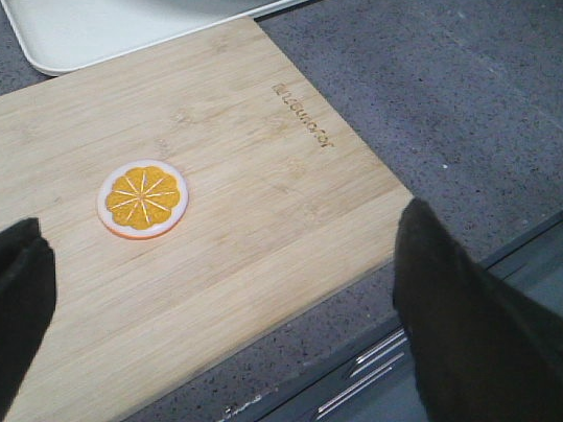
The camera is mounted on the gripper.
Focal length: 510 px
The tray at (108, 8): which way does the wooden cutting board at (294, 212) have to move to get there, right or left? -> left
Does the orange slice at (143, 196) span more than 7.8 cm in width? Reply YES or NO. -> NO
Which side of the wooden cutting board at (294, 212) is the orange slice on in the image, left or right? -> left
